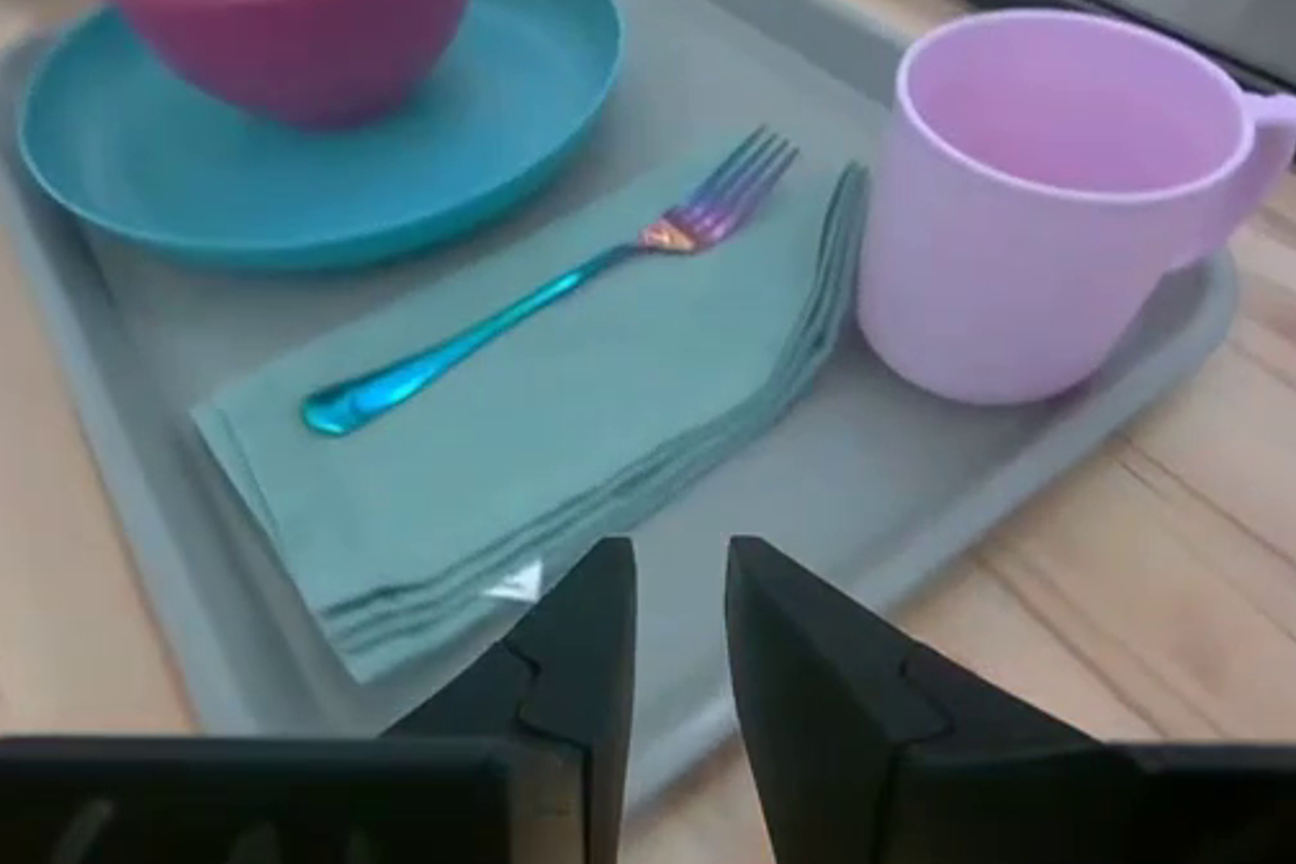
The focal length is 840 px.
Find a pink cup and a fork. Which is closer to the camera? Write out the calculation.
Pink cup: pixel (1050, 201), depth ≈ 19.7 cm
Fork: pixel (520, 304), depth ≈ 29.9 cm
Comparison: 19.7 < 29.9
Closer to the camera: pink cup
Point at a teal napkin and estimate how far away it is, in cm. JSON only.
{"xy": [543, 446], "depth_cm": 26.9}
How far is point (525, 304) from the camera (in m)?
0.299
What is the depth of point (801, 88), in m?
0.383
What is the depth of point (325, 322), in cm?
30.5
